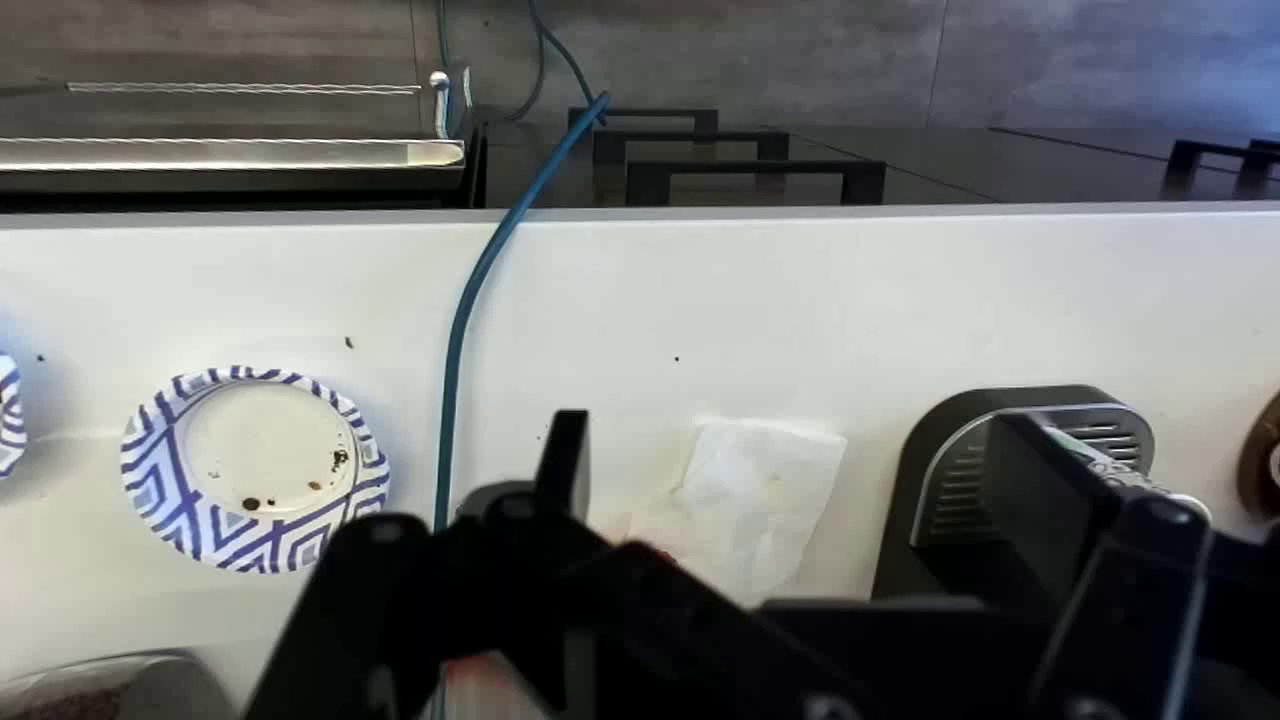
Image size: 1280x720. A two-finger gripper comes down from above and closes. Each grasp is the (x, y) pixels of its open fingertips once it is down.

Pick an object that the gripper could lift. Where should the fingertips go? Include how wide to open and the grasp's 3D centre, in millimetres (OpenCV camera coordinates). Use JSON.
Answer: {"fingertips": [[428, 345], [479, 357]], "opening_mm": 33, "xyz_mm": [-126, -8, 483]}

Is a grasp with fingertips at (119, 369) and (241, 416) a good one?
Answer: Yes

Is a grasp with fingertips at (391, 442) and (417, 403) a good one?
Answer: No

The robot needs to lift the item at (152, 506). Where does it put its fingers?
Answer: [[128, 397], [195, 429]]

